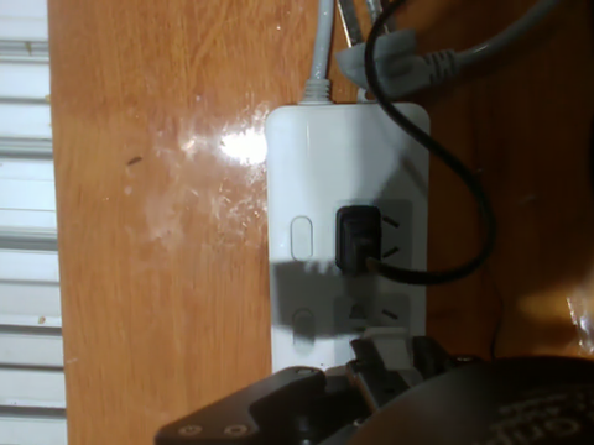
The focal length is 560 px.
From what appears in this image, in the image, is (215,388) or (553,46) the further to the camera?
(215,388)

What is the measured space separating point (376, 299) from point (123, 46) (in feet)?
0.541

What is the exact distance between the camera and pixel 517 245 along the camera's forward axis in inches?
10.75

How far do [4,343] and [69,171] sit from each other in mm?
98

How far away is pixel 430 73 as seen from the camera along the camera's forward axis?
0.243 meters

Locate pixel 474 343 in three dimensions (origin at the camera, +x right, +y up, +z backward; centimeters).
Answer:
(9.0, -6.1, -28.2)

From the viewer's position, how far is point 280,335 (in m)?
0.250

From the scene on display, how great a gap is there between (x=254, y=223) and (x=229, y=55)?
8.0cm

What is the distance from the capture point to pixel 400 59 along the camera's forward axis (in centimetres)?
23.3

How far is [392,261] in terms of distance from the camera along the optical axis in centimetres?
24.3

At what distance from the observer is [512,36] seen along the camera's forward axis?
246mm

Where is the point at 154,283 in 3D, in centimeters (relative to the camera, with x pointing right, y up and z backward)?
(-7.2, -3.1, -28.1)

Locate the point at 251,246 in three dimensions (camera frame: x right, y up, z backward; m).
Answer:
(-0.022, -0.012, -0.276)

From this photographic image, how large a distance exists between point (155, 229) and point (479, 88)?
168 mm

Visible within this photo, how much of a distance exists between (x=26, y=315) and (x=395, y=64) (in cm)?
21.9

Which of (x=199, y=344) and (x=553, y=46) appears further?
(x=199, y=344)

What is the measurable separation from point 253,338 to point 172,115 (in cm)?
11.7

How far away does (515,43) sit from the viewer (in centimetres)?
25.7

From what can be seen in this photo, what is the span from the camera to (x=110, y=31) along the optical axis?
0.261m

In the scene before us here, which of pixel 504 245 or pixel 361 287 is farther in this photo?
pixel 504 245

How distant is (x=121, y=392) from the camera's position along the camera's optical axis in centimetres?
29.2
